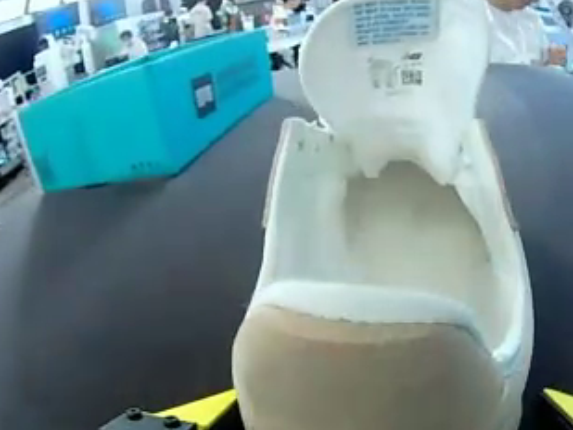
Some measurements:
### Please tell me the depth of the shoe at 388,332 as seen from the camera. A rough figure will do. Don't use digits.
five centimetres

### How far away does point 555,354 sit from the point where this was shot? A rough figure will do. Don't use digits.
sixteen centimetres

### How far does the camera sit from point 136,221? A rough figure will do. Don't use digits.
thirty-nine centimetres

